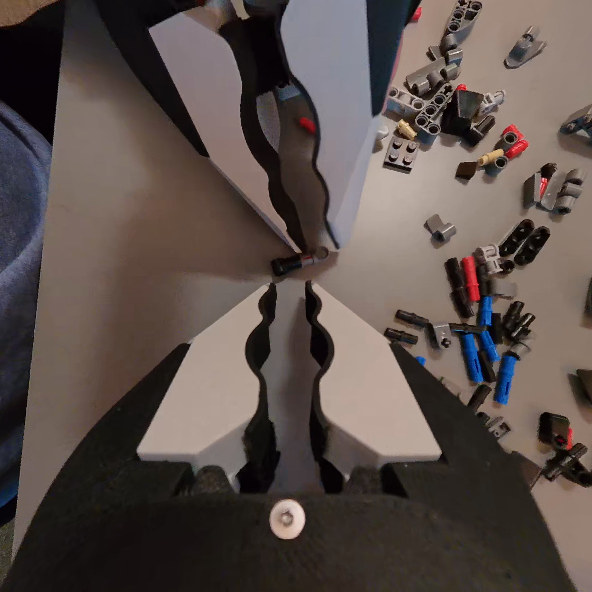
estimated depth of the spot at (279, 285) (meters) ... 0.166
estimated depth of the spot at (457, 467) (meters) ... 0.060
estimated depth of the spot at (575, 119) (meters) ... 0.167
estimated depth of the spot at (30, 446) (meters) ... 0.152
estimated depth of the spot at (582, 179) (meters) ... 0.164
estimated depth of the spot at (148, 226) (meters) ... 0.174
